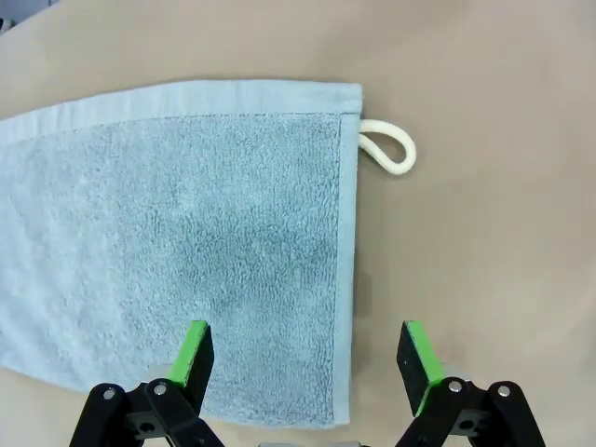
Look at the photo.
If you measured the small white loop tag at (369, 126) with a tape, what would you get along its longest side (m)? Answer in JSON.

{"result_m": 0.031}

